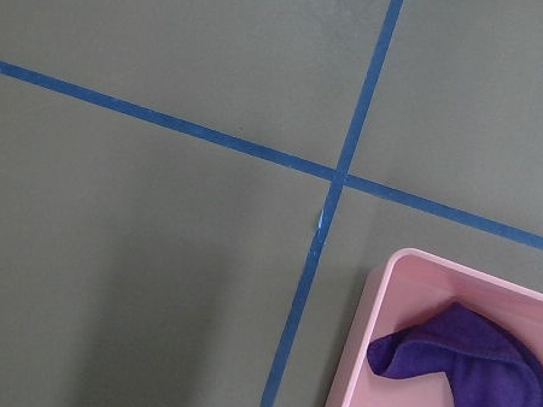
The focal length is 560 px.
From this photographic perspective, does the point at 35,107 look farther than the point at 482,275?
Yes

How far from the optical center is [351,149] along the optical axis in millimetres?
446

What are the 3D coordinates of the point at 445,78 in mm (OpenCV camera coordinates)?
(144, -103, 454)

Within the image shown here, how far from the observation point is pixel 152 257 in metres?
0.434

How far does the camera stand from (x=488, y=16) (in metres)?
0.461

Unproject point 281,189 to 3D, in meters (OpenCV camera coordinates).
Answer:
(0.008, -0.011, 0.442)

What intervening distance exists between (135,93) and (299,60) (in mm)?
136

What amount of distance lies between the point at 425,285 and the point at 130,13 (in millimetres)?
322

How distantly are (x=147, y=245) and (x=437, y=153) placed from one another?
0.241 meters

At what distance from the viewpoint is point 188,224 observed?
43.8cm

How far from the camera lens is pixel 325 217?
440 millimetres

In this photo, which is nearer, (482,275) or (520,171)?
(482,275)

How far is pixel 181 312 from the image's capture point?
0.430 m

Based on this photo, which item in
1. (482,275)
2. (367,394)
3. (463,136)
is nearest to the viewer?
(482,275)

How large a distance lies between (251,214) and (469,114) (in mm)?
196

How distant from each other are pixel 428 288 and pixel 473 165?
0.349ft

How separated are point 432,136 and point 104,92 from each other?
26.7 centimetres

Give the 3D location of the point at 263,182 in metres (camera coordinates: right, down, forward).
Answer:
(-0.006, -0.017, 0.442)

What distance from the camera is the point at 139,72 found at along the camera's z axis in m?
0.451

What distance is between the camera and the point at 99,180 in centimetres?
44.1

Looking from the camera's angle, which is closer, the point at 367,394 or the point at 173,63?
the point at 367,394

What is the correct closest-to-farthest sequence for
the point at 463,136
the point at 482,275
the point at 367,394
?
the point at 482,275, the point at 367,394, the point at 463,136

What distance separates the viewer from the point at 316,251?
0.436 metres
